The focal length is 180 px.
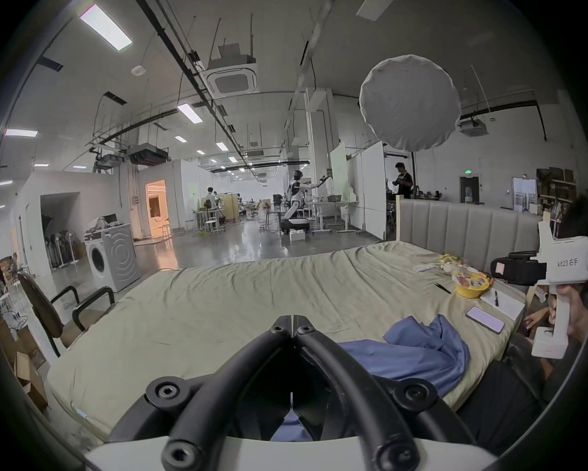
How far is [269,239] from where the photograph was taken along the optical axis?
4.17 meters

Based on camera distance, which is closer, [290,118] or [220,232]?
[220,232]

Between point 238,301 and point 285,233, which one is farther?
point 285,233

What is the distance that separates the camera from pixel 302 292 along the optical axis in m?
0.76

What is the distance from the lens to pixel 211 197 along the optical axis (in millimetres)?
5932

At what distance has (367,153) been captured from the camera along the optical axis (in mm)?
3127

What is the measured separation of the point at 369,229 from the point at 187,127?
7.47m

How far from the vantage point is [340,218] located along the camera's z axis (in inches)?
225.40

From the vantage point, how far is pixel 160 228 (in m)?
5.83

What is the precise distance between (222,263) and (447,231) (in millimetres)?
2941

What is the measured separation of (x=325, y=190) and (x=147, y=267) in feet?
17.99

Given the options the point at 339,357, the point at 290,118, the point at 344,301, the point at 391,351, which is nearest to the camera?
the point at 339,357

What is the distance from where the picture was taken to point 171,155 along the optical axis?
5927mm

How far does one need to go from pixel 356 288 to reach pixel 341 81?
22.996ft

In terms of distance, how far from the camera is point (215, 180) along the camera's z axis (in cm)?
681.0

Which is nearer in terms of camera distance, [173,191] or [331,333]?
[331,333]

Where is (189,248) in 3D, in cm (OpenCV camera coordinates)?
(-251.8, 30.8, 390.4)

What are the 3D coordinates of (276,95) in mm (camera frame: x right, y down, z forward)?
(-653, -5251, 5470)

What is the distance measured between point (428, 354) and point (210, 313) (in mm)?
744

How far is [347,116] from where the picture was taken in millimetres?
6077

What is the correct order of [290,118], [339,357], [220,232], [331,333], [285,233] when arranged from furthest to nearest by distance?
[290,118]
[220,232]
[285,233]
[331,333]
[339,357]

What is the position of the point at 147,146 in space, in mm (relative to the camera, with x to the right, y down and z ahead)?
(-5072, -3125, 4384)

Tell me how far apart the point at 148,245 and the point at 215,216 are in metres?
2.53
